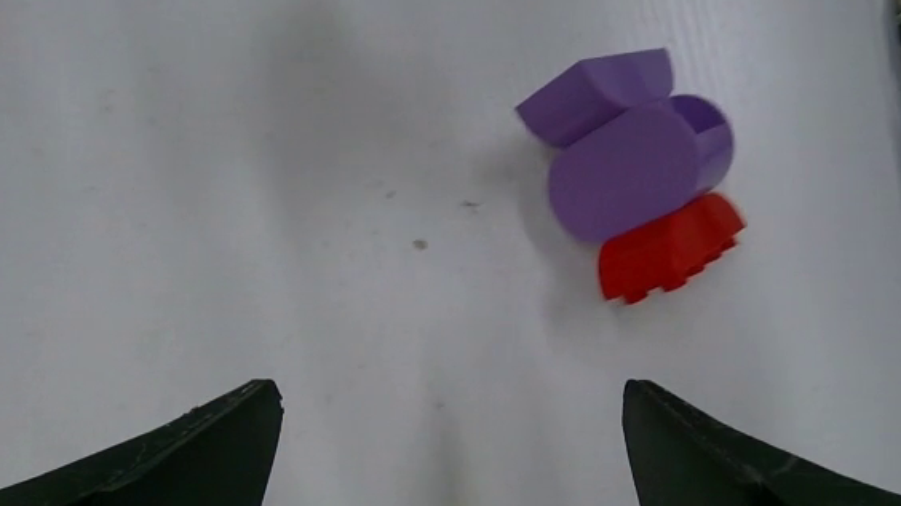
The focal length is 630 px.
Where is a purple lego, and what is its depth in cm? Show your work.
Pixel: (599, 86)
Edge pixels: (581, 60), (611, 119)
Apparent size = √((611 - 581)² + (119 - 60)²) = 66 px
Real size ≈ 2.3 cm
Distance = focal length × real size / apparent size = 630 × 2.3 / 66 = 22.0 cm
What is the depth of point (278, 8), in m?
0.262
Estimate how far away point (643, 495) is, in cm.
13.4
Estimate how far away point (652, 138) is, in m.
0.209
